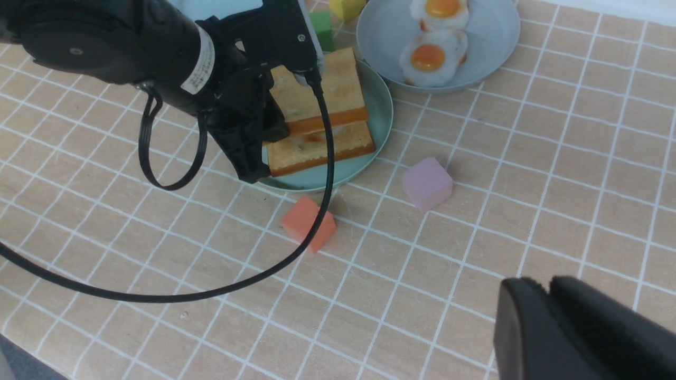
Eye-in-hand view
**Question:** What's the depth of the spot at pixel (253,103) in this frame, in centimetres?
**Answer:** 39.8 centimetres.

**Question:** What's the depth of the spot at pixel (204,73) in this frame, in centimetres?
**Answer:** 34.6 centimetres.

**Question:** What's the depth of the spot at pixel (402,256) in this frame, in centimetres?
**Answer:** 45.3 centimetres.

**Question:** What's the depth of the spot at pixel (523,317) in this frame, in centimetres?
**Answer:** 9.2 centimetres.

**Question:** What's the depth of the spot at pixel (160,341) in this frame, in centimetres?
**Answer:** 44.5 centimetres.

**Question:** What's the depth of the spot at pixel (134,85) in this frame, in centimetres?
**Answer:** 32.9 centimetres.

